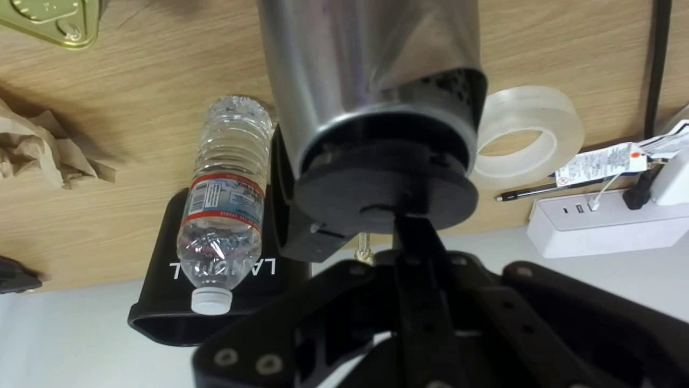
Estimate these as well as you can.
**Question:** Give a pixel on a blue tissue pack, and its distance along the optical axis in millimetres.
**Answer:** Not found.

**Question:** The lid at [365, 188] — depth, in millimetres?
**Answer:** 156mm.

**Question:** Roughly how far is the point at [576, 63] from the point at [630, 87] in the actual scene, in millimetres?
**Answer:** 75mm.

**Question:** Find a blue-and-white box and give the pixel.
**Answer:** Not visible.

